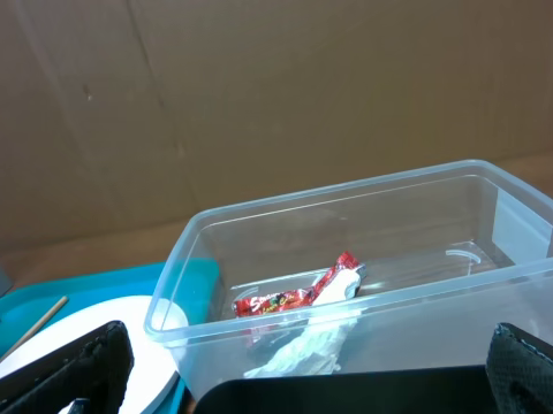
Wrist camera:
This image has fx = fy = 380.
1. What's farther from the viewpoint: the spot at pixel (354, 263) or the spot at pixel (278, 158)?
The spot at pixel (278, 158).
2. Is the spot at pixel (548, 297) more remote from the camera than the spot at pixel (437, 265)? Return a boolean.
False
3. Tell me the distance between the camera and the spot at pixel (121, 277). Round it. Spell it out.
Forty-nine centimetres.
4. Seen from the camera, which is farther off, the spot at pixel (431, 251) or the spot at pixel (377, 138)?
The spot at pixel (377, 138).
5. What's the length of the vector from the spot at pixel (437, 265) to the spot at pixel (548, 297)? Round it. Spell it out.
Fifteen centimetres.
